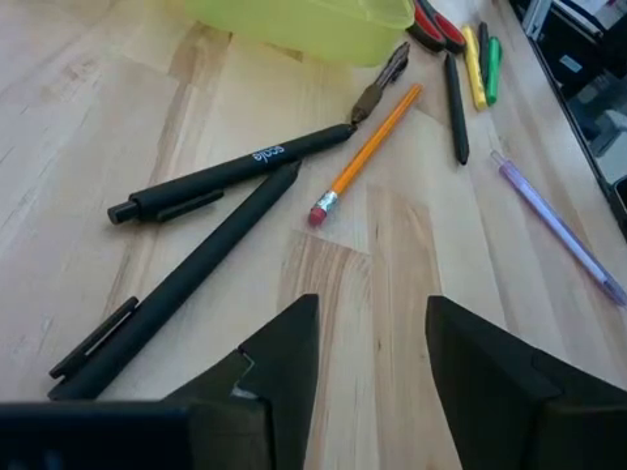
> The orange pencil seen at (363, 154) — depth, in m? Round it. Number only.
0.24
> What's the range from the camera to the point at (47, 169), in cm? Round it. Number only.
15
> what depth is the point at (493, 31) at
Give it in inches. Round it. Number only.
19
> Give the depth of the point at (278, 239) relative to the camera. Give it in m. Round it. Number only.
0.18
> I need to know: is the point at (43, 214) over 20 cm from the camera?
no
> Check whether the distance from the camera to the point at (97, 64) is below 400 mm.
yes
